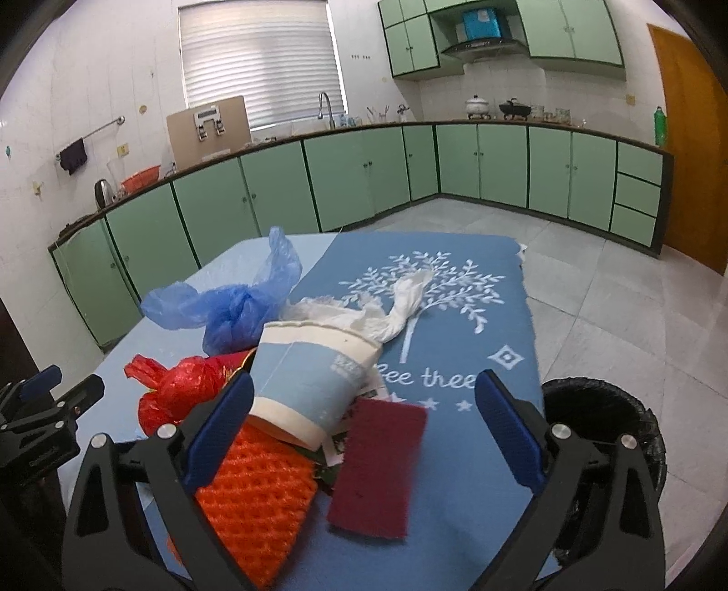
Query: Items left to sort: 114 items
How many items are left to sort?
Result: There are 114 items left to sort.
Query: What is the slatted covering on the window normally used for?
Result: It is normally used to block light and give privacy.
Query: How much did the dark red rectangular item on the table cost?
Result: The photo can't tell me what the dark red item cost.
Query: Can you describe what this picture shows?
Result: A gripper reaches over a blue-covered table holding bags and other small items, in a tiled kitchen with curved rows of cabinets.
Query: depth check: the tipped paper cup near (310,378) vs the spot at pixel (514,235), which is farther
Return JSON.
Result: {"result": "spot at pixel (514,235)"}
Query: How far off is the spot at pixel (491,296) from whoever took this picture in mm? Roughly is fine. Return JSON.
Result: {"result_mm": 301}
Query: closest to cam between the spot at pixel (178,120) and the spot at pixel (269,341)? Return JSON.
Result: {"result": "spot at pixel (269,341)"}
Query: How far is the spot at pixel (535,302) from where the picture was taken in mm? Roughly is fine. Return JSON.
Result: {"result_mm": 1045}
